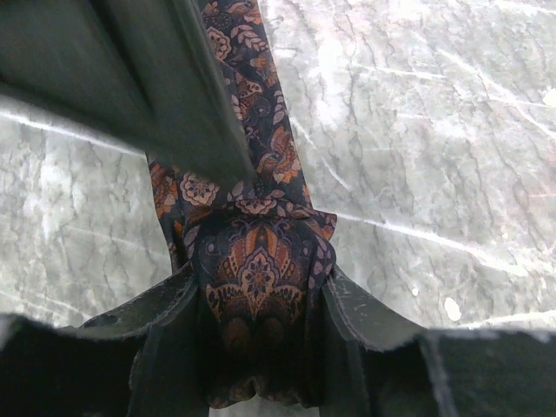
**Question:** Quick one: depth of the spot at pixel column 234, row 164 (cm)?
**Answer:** 12.2 centimeters

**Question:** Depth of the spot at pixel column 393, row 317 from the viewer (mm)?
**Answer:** 80 millimeters

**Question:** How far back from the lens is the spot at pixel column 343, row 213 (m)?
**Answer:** 0.162 meters

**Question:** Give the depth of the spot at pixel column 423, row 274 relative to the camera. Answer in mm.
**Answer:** 151 millimeters

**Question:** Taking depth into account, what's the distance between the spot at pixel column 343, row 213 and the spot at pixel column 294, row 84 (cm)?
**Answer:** 6.8 centimeters

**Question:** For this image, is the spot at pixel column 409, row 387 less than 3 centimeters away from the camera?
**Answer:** no

